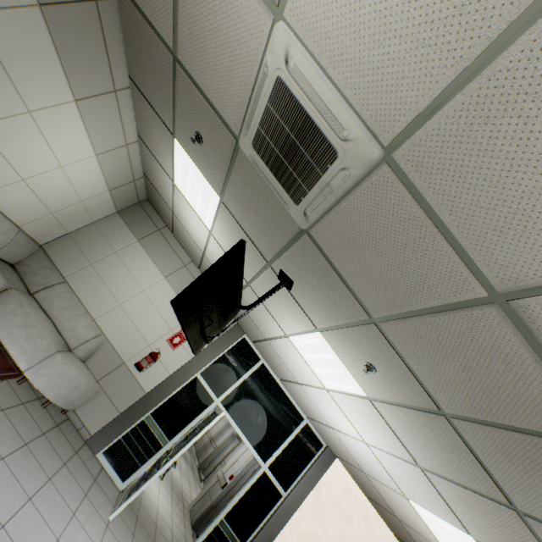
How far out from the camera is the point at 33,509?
272cm

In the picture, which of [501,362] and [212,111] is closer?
[501,362]

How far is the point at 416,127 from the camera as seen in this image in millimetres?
1341

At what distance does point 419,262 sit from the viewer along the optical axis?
172 centimetres

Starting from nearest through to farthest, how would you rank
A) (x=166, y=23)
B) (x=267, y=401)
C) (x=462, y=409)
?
(x=462, y=409) < (x=166, y=23) < (x=267, y=401)

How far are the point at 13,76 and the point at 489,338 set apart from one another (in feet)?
15.4

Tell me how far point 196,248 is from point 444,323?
4.41 m

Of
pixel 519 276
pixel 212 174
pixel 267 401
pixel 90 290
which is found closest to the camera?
pixel 519 276

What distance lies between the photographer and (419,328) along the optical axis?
2025 millimetres

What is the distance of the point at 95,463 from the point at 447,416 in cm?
519

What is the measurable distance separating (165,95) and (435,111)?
2865mm

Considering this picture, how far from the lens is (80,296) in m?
5.19

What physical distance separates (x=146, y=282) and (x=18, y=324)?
2083mm

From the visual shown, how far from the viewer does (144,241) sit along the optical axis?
5.88 metres

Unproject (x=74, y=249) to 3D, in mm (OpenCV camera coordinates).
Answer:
(-3911, -429, 5383)

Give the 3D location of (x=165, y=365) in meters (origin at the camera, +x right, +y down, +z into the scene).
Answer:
(-2.08, 1.86, 5.34)

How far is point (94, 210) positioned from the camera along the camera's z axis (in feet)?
17.4

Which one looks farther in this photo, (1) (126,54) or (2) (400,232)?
(1) (126,54)

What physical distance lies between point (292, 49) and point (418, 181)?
1.04 meters

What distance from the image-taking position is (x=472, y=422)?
2.15 metres

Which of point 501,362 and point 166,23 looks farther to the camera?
point 166,23

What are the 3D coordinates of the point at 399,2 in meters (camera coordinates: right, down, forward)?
(0.53, -1.12, 1.13)

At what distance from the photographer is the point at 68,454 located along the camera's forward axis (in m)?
3.89
